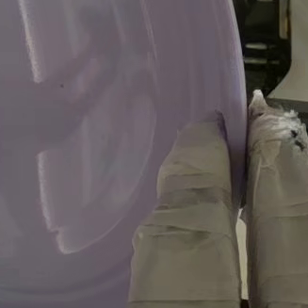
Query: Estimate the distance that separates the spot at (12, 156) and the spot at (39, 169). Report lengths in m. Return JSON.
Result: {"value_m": 0.011}
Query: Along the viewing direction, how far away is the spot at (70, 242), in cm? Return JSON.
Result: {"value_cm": 20.6}
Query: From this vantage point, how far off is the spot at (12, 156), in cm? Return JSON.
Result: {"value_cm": 21.3}
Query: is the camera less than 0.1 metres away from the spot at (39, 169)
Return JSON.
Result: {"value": false}
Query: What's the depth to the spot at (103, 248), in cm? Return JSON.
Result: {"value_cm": 19.7}
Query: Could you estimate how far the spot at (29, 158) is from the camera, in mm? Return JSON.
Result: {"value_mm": 210}
